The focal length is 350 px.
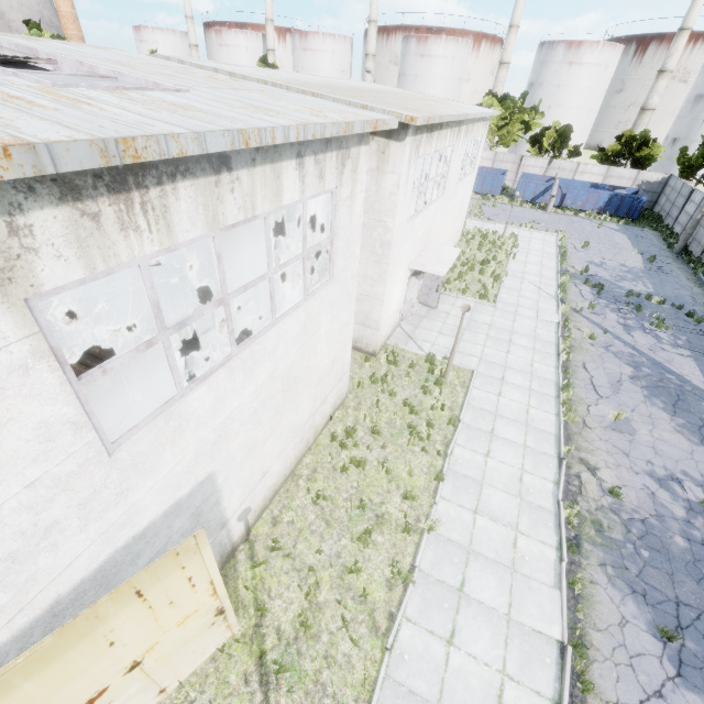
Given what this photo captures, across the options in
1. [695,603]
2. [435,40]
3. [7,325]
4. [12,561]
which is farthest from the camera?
[435,40]

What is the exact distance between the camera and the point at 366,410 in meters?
11.8

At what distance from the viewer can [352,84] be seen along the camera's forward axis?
658 inches

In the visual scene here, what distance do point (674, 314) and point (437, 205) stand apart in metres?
14.8

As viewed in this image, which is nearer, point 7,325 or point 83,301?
point 7,325

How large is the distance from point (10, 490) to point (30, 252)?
7.16 ft

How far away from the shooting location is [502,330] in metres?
16.5

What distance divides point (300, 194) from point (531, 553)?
30.9 feet

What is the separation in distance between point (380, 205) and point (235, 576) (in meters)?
10.5

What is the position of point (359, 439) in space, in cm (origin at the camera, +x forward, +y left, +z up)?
(1078, -22, -268)

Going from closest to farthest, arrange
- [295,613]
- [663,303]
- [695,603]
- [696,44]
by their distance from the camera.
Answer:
[295,613] < [695,603] < [663,303] < [696,44]

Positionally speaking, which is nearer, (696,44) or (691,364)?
(691,364)

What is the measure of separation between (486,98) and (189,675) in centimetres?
5480

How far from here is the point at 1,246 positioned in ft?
8.69

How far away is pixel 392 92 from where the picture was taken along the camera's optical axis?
54.0ft

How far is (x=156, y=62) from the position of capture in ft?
27.9

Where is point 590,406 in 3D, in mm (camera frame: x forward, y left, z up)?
(12719, -8605, -1967)

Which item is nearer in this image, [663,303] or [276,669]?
[276,669]

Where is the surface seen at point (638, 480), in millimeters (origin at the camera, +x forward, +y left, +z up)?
(10250, -8344, -3732)

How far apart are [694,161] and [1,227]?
54062 millimetres

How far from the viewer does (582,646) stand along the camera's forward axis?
677 cm

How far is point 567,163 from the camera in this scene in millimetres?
40531

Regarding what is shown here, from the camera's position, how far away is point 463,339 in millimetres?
15688
